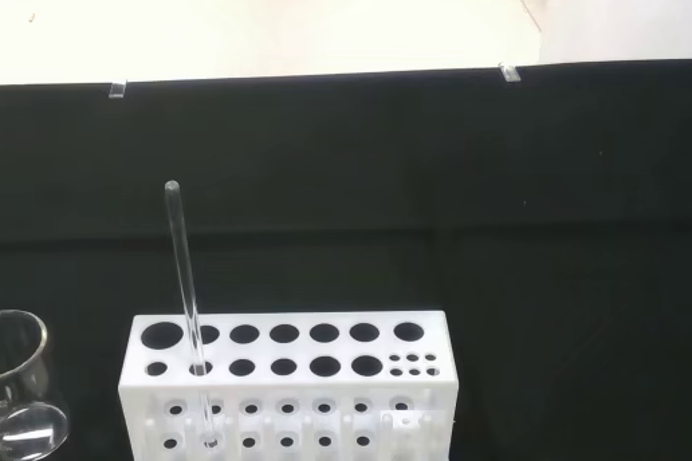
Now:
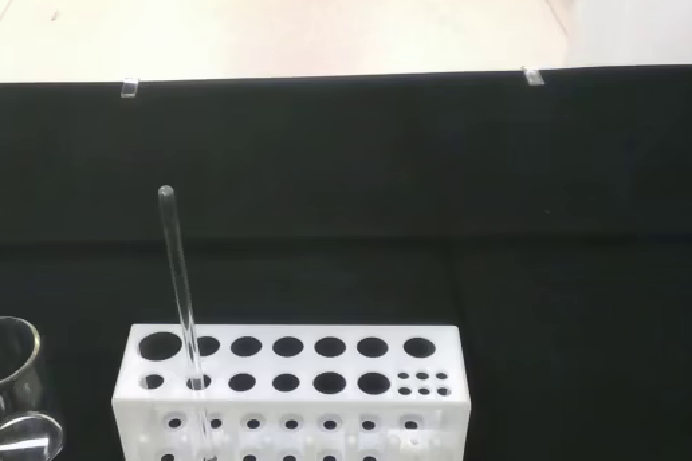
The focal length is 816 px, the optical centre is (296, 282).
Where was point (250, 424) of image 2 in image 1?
[248, 409]
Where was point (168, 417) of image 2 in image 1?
[169, 404]
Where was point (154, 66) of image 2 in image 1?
[135, 66]
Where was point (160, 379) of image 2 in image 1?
[163, 367]
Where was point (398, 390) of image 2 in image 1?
[390, 372]
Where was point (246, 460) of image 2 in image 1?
[245, 443]
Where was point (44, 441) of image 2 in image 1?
[50, 431]
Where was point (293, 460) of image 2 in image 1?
[290, 441]
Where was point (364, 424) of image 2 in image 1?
[356, 406]
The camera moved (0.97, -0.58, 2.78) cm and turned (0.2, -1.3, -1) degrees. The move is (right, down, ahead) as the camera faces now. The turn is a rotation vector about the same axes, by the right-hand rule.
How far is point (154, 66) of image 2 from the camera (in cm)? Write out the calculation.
In image 1: (135, 66)
Lens distortion: small
With the camera's turn undone = (135, 66) rotated by (-0.2, 1.3, 1) degrees = (158, 67)
Shift in x = 158 - 154 = 4 px, too small to triangulate
Depth ~ 254.6 cm
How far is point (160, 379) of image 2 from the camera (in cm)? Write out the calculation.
In image 1: (163, 367)
Lens distortion: small
With the camera's turn undone = (163, 367) rotated by (-0.2, 1.3, 1) degrees = (180, 367)
Shift in x = 180 - 160 = 20 px
Pixels from centre = 180 - 296 = -116 px
Depth = (focal length * move right - pixels from centre * move ahead) / shift = (816 * 0.97 - (-116) * 2.78) / 20 = (791.52 - (-322.48)) / 20 = 1114 / 20 = 55.7 cm
